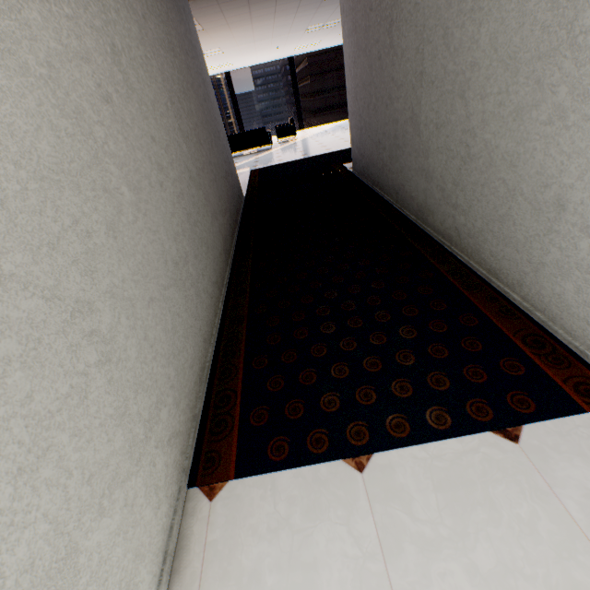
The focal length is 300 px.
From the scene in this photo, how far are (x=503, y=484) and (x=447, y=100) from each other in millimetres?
2735

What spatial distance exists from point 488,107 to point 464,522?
2444 millimetres

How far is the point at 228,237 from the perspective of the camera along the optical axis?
378 centimetres

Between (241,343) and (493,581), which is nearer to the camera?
(493,581)

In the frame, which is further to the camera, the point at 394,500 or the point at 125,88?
the point at 125,88

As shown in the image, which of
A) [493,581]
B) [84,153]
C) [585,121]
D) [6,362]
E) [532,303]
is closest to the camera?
[6,362]

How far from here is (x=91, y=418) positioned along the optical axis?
1.02m

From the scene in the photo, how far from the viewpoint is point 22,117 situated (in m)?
1.00

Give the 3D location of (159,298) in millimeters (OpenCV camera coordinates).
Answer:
(-768, 18, 1678)

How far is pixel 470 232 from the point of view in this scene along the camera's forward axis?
8.26 feet

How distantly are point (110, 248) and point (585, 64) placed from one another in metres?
2.34

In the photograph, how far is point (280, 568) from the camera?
1193 millimetres

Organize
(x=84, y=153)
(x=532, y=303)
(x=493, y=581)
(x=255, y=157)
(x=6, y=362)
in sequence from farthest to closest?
1. (x=255, y=157)
2. (x=532, y=303)
3. (x=84, y=153)
4. (x=493, y=581)
5. (x=6, y=362)

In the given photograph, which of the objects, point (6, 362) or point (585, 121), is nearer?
point (6, 362)

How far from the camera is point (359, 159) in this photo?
215 inches

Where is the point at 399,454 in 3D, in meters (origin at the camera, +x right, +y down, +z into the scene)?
(0.52, 0.79, 1.46)

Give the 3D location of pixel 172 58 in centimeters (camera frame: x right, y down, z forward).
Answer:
(-123, -237, 296)

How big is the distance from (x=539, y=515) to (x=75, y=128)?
248 cm

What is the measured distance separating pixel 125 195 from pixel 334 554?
1.92 m

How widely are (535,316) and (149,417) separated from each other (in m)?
2.40

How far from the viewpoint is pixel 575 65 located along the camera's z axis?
4.63 feet

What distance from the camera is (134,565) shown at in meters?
1.07

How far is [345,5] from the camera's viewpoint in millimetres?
4465
